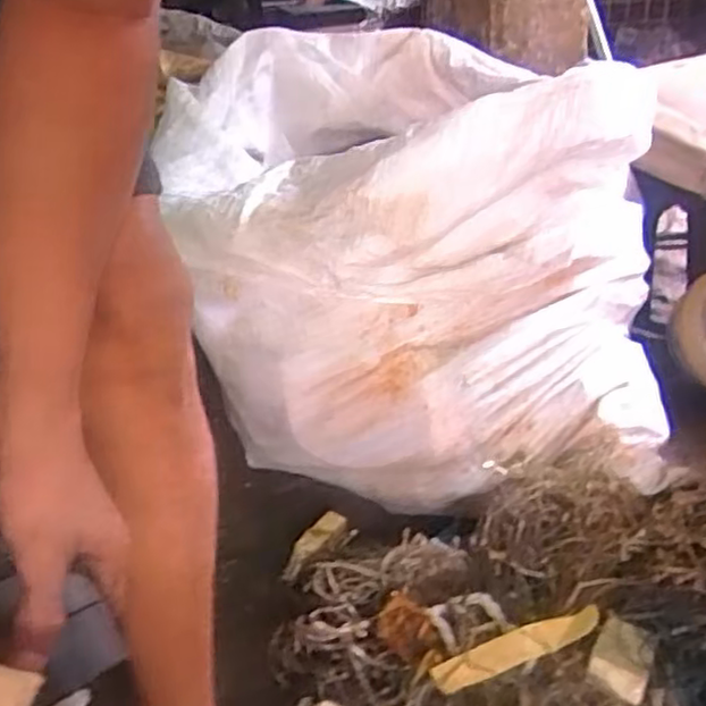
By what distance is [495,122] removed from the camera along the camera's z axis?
68.9cm

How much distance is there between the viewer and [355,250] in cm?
72.7

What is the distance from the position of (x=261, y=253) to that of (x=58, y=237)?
38.7 cm

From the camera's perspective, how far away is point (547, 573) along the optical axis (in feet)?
2.170

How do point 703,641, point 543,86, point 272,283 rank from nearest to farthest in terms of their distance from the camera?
1. point 703,641
2. point 543,86
3. point 272,283

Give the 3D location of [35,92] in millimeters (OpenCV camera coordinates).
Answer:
(-153, -125, 365)

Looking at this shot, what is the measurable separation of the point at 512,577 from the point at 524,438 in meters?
0.187

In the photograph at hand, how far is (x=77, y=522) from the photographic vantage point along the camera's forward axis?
36.5 centimetres

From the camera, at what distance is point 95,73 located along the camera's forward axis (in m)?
0.367

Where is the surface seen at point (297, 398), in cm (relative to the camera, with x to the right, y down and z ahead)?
(-5.7, 4.7, 80.2)

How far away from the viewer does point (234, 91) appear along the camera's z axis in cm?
116.1

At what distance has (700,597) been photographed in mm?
647

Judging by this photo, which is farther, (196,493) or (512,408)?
(512,408)

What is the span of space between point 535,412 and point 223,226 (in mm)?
390

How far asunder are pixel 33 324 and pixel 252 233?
1.376 feet

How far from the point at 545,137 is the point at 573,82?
2.19 inches

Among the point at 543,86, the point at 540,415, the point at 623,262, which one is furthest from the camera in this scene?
the point at 623,262

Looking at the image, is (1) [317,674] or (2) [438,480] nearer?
(1) [317,674]

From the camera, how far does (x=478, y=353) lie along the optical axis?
2.633 feet

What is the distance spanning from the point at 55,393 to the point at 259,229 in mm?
433

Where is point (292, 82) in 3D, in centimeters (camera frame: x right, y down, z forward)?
(-10.1, -44.8, 125.1)

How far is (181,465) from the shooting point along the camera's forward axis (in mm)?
496

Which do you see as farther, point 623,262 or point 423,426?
point 623,262
